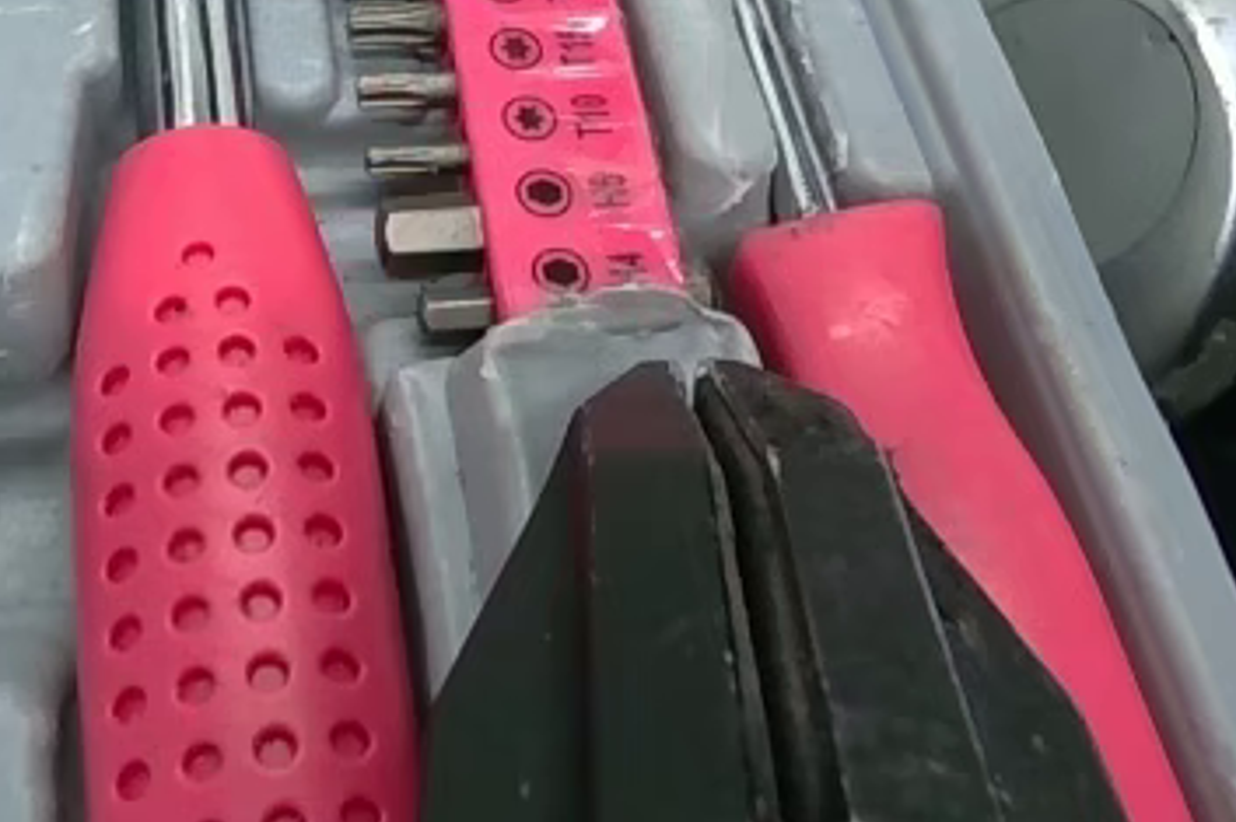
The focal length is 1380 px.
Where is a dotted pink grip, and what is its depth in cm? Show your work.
Location: (243, 687)
Opposite edges: (83, 629), (397, 610)
Apparent size = √((397 - 83)² + (629 - 610)²) = 315 px
True size ≈ 2.1 cm
Distance = focal length · true size / apparent size = 1380 · 2.1 / 315 = 9.2 cm
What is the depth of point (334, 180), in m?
0.118
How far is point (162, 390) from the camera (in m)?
0.097
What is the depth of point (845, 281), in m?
0.113
